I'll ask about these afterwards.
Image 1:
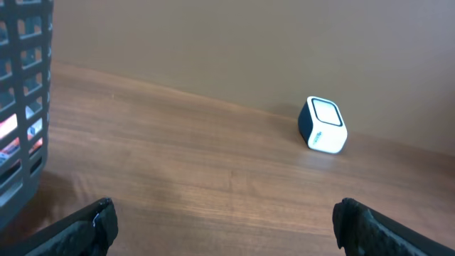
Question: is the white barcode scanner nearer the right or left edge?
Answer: Right.

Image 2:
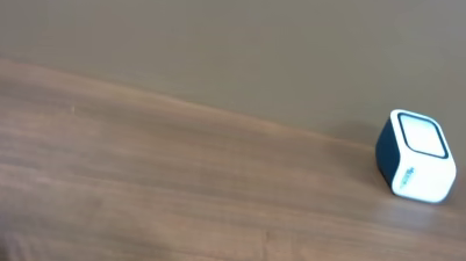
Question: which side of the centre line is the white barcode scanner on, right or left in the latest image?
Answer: Right.

